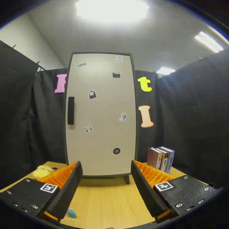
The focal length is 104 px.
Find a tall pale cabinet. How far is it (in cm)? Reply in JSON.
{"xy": [101, 114], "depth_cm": 47.8}
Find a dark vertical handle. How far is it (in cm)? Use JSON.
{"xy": [70, 110], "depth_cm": 45.4}
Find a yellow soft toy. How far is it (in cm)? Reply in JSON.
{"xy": [42, 171], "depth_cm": 50.1}
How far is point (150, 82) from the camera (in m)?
1.29
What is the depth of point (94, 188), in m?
0.44
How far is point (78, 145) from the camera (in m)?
0.46
